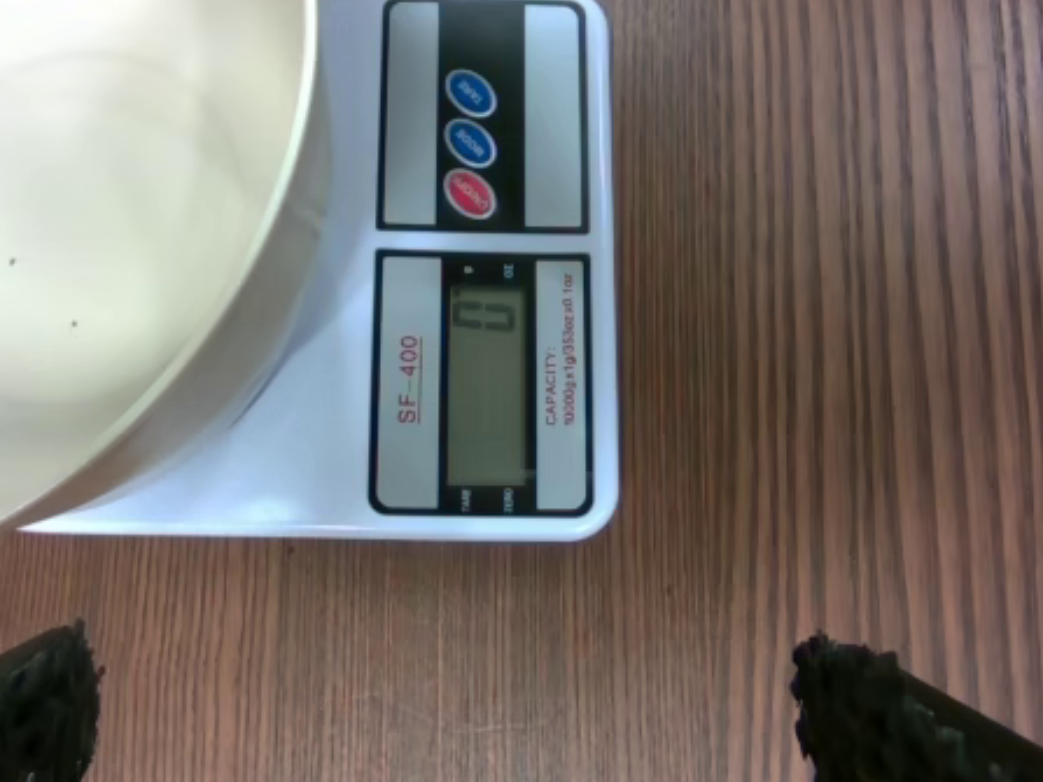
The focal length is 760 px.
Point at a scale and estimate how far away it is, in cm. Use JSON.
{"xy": [425, 430], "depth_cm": 19.1}
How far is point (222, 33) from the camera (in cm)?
18.6
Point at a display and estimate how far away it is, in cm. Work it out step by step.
Pixel: (488, 309)
Endpoints: (486, 487), (489, 286)
Span in the image = sqrt((489 - 486)**2 + (487 - 286)**2) = 201 px
Actual span ~ 5.2 cm
Distance from the camera = focal length * actual span / span in the image = 760 * 5.2 / 201 = 19.7 cm
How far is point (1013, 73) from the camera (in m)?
0.214
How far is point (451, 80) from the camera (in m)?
0.204
